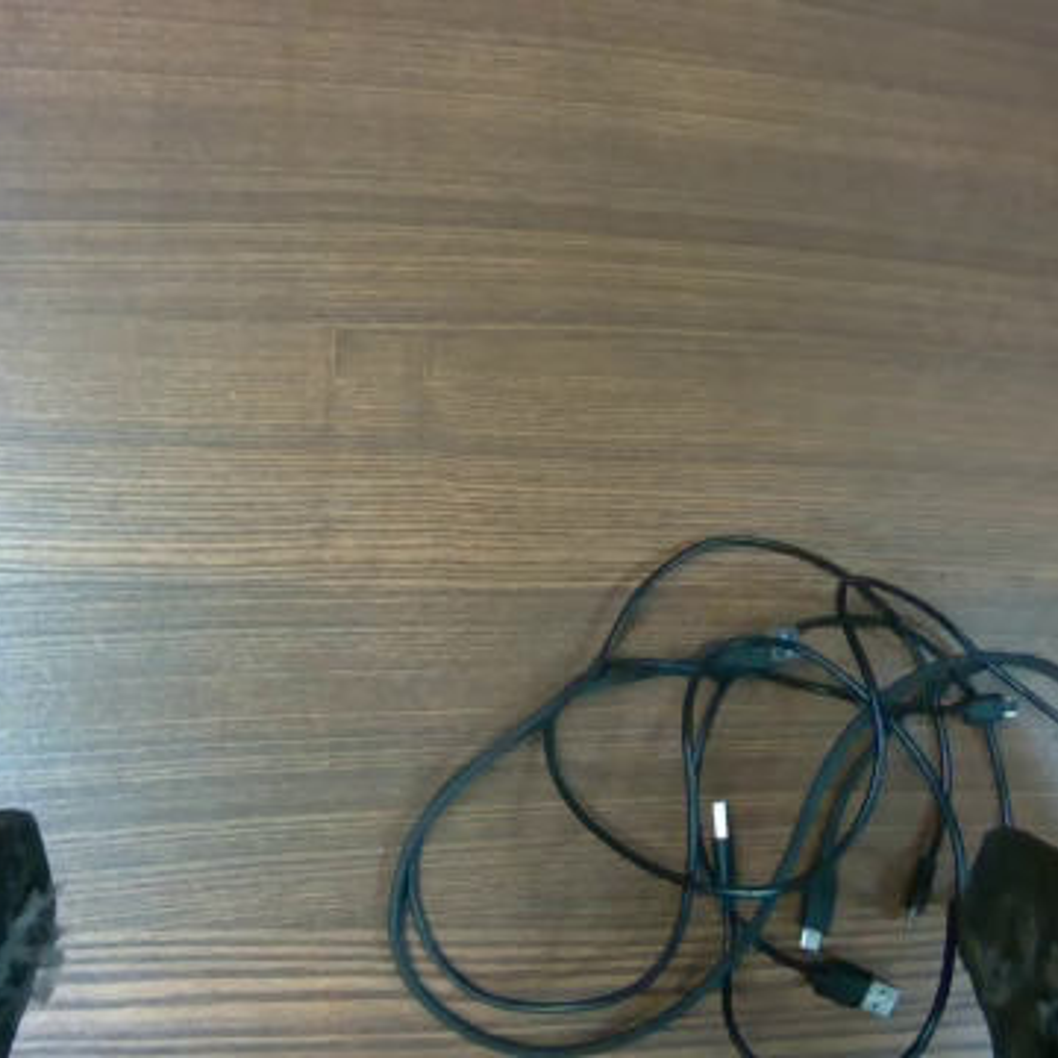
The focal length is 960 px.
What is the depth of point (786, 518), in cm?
39.6
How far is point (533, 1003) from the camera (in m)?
0.332
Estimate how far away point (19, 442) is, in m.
0.344
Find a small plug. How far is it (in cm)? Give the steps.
Location: (841, 980)
Edges: (810, 969), (895, 1003)
Span in pixels = sqrt((895 - 810)^2 + (1003 - 969)^2) = 92 px
True span ≈ 3.4 cm
Depth = focal length * true span / span in pixels = 960 * 3.4 / 92 = 35.5 cm
